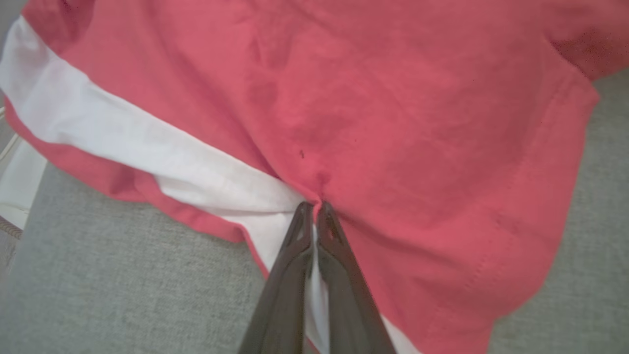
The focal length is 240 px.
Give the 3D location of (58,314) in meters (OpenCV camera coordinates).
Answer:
(-0.110, 0.055, 0.096)

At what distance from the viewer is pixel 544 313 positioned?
8.6cm

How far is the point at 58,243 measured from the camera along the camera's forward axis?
4.06 inches

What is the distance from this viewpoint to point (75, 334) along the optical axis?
9.4 centimetres

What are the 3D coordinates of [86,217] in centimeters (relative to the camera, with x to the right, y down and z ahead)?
(-10.4, 1.4, 10.5)

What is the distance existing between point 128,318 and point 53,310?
38 mm

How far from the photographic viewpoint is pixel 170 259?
0.100 metres

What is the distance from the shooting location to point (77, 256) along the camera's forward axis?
101 millimetres

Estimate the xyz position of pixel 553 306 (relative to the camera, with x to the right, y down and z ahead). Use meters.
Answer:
(0.091, 0.045, 0.086)

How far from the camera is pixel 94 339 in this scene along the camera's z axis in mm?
93

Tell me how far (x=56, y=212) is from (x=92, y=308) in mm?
49

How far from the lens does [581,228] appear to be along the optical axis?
0.298ft

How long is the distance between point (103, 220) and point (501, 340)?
0.169 metres

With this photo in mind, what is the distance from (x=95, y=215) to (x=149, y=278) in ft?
0.133

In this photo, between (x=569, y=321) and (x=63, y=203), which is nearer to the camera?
(x=569, y=321)

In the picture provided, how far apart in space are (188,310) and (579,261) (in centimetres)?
15.6

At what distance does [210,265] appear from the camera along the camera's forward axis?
0.098 meters

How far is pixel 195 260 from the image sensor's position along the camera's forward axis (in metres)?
0.099
